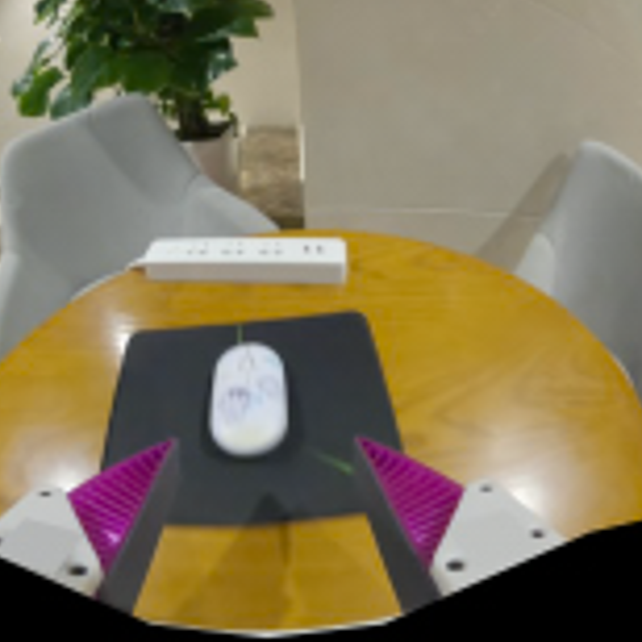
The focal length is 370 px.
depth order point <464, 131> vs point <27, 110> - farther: Point <27, 110>.
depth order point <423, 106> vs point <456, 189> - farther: Point <456, 189>.
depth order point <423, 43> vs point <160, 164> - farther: Point <160, 164>.
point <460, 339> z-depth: 13.8 inches.
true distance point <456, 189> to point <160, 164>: 30.5 inches.
